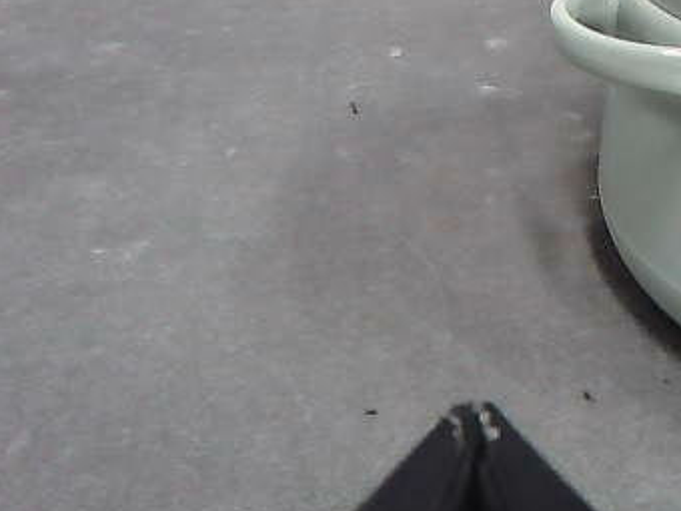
Question: Quick one: depth of pixel (413, 21)? [centimeters] Tell me briefly.
Answer: In camera coordinates, pixel (413, 21) has a depth of 62.6 cm.

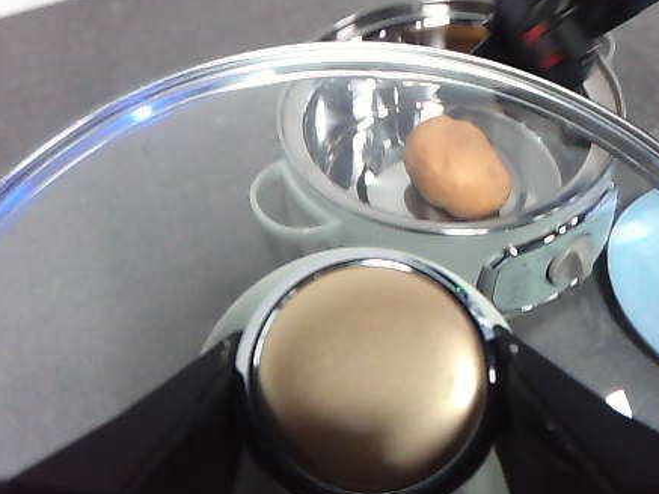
Question: Quick one: depth of pixel (524, 24)? [centimeters] Tell me briefly.
Answer: In camera coordinates, pixel (524, 24) has a depth of 37.2 cm.

